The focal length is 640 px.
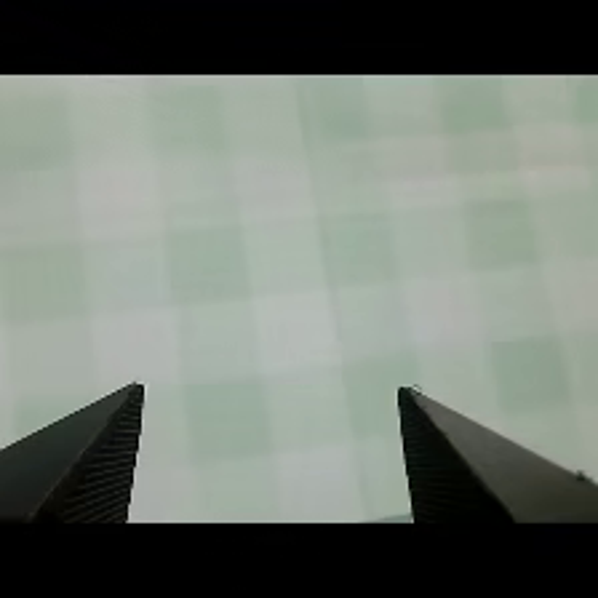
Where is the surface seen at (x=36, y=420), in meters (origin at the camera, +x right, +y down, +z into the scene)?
(-0.112, 0.051, 0.295)

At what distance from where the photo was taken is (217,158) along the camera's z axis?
326 millimetres

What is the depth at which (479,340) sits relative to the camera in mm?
328

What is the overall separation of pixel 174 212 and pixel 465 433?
243 mm

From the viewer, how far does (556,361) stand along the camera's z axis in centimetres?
33.1

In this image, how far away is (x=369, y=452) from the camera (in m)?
0.31

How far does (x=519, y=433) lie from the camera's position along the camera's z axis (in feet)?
1.06

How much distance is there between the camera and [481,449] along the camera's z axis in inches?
3.71

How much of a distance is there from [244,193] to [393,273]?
0.09 metres

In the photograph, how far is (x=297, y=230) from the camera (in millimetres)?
325

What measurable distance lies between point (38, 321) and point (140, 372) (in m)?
0.05

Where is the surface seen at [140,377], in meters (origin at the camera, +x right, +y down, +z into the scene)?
(-0.066, 0.032, 0.304)

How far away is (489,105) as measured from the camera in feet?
1.15

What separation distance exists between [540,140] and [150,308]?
228 mm

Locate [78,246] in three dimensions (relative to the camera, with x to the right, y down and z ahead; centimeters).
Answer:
(-9.7, -3.0, 31.0)

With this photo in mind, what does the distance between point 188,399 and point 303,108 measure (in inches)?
6.35

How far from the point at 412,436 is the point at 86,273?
0.748 feet

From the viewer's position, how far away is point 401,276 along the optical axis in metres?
0.33
